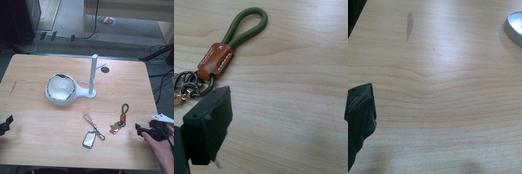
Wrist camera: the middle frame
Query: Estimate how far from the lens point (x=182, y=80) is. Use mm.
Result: 154mm
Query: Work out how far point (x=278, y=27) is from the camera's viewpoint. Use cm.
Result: 17.8cm
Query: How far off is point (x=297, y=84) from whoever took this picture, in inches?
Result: 5.7in
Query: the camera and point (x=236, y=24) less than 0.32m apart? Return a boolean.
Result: True
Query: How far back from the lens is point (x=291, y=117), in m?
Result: 0.133m
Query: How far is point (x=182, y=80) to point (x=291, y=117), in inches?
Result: 4.1in
